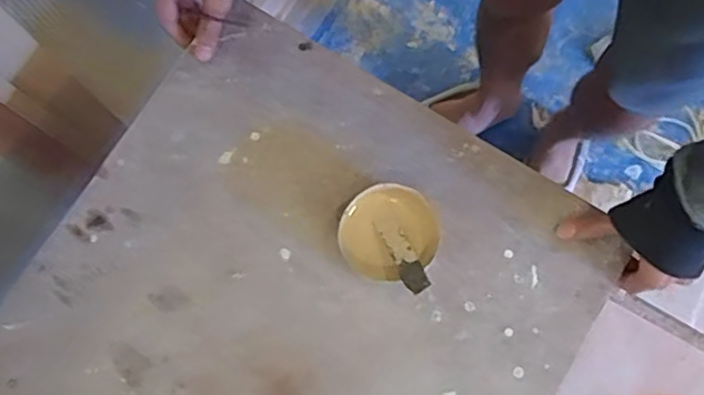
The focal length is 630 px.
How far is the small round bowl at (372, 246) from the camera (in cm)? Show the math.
Opposite edges: (337, 233), (440, 233)
Physical span ~ 9.1 cm
Span in the image = 440 - 337 = 103 px
Distance from the camera = focal length * physical span / span in the image = 630 * 9.1 / 103 = 55.7 cm
